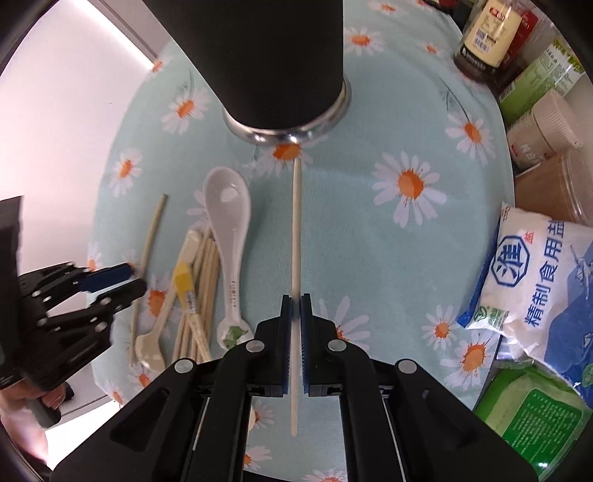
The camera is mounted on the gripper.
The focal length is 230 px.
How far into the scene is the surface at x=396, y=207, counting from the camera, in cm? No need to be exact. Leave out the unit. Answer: 16
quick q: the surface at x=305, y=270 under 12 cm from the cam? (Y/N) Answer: N.
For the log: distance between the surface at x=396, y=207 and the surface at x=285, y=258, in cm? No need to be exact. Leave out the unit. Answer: 9
